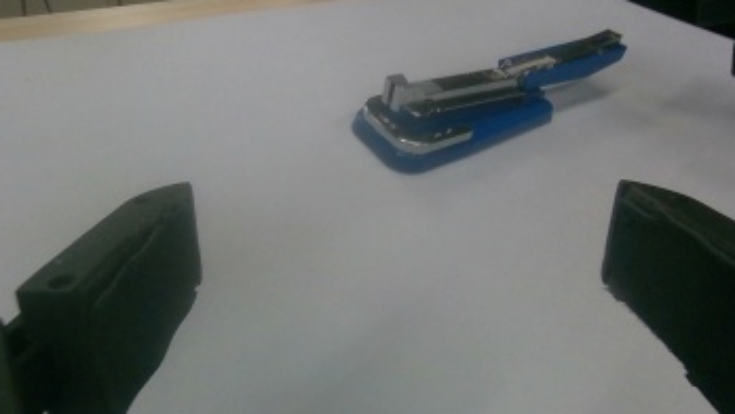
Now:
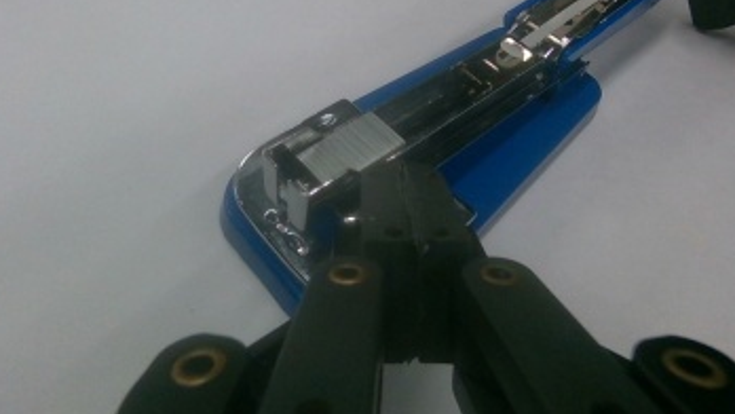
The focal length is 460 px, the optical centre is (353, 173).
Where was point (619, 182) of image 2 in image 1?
[557, 148]
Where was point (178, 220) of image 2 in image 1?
[332, 126]
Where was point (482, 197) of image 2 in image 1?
[478, 133]
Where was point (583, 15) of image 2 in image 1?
[541, 66]
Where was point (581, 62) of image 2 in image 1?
[539, 89]
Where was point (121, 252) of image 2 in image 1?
[307, 132]
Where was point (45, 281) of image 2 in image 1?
[276, 135]
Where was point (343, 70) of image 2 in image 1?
hidden
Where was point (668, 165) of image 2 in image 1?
[588, 147]
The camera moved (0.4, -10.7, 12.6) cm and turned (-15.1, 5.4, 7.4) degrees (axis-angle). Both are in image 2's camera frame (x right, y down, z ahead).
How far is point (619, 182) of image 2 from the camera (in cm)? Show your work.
Match in image 1: (557, 148)
Lens distortion: small
Corrected for the turn = (557, 148) rotated by (15.1, -5.4, -7.4) degrees = (504, 1)
Parallax in y = 1 - 182 = -181 px
Pixels from centre = 1 - 173 = -172 px
Depth = (focal length * move down - pixels from centre * move ahead) / parallax = (460 * (-10.7) - (-172) * 12.6) / (-181) = (-4922 - (-2167.2)) / (-181) = -2754.8 / (-181) = 15.2 cm
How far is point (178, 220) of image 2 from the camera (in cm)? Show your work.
Match in image 1: (332, 126)
Lens distortion: small
Corrected for the turn = (332, 126) rotated by (15.1, -5.4, -7.4) degrees = (271, 3)
Parallax in y = 3 - 220 = -217 px
Pixels from centre = 3 - 173 = -170 px
Depth = (focal length * move down - pixels from centre * move ahead) / parallax = (460 * (-10.7) - (-170) * 12.6) / (-217) = (-4922 - (-2142)) / (-217) = -2780 / (-217) = 12.8 cm
